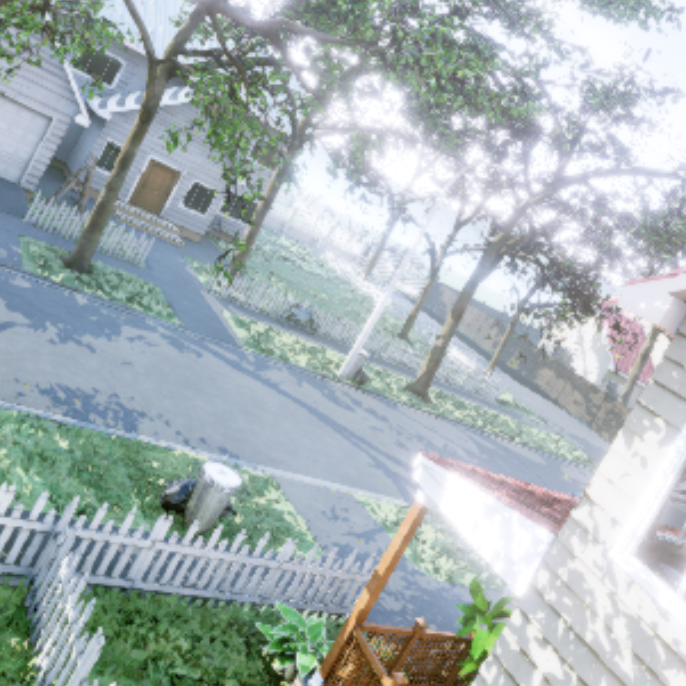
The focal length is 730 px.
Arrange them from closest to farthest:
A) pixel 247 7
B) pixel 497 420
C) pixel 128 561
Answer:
pixel 128 561 < pixel 247 7 < pixel 497 420

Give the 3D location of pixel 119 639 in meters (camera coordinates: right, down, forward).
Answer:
(-2.54, 3.24, 9.00)

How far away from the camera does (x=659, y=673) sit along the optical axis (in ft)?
20.9

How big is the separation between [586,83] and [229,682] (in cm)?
2194

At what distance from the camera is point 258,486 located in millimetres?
14898

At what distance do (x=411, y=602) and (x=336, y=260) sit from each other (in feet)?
120

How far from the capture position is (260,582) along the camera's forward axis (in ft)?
38.9

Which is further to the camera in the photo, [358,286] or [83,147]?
[358,286]

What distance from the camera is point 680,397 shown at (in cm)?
673

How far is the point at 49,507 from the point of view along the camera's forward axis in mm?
10698

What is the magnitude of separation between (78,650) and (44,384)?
7440 millimetres

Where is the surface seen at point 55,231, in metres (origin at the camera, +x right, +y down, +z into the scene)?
(-9.00, -3.62, 22.46)

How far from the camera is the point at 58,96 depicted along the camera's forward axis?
2226cm

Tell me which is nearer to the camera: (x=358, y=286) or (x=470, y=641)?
(x=470, y=641)

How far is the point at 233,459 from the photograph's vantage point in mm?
15492

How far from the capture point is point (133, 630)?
9380mm

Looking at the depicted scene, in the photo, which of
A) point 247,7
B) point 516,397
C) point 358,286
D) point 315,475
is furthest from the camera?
point 358,286

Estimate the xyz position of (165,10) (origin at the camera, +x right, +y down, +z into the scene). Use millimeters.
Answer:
(-8519, -15926, 32438)

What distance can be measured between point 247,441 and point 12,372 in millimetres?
5165

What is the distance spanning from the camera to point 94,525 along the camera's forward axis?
921 cm

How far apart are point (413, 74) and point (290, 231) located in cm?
3915

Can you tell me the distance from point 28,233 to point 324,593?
14311mm

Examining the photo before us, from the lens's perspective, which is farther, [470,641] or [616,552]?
[470,641]
